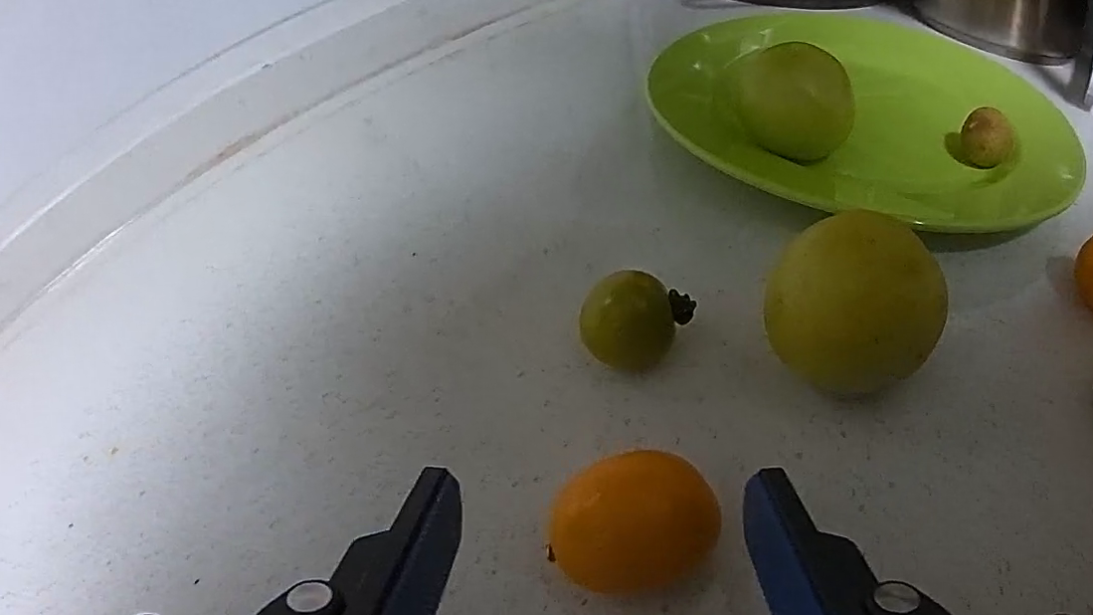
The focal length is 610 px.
Locate the small orange at 634,520 first; is the green plate at 906,185 on its left or right side in the image? -> Right
On screen, must the small yellowish fruit at 987,136 move down or up to reach the small orange at 634,520? -> Down
Can you tell me if the small yellowish fruit at 987,136 is right or left of the large green fruit at 795,102 in this shot? -> Right
Answer up or down. In the frame, which way is the small orange at 634,520 from the large green fruit at 795,102? -> Down
compared to the small orange at 634,520, is the large green fruit at 795,102 closer to or farther from the camera? -> Farther
